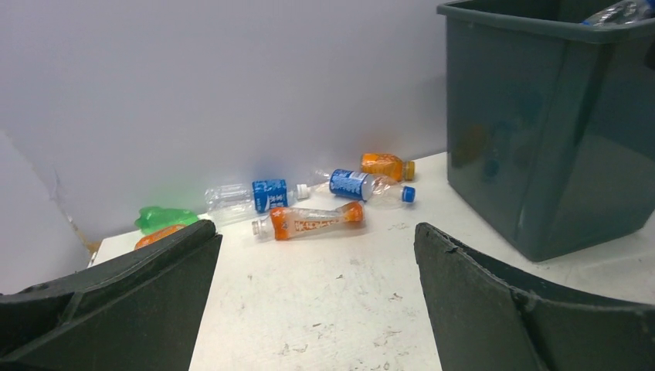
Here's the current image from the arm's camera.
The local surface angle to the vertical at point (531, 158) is 3 deg.
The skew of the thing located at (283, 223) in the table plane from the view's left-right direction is 1 deg.
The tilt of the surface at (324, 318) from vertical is 90 deg.
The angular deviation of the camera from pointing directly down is 56 deg.
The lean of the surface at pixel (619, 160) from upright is 2 deg.
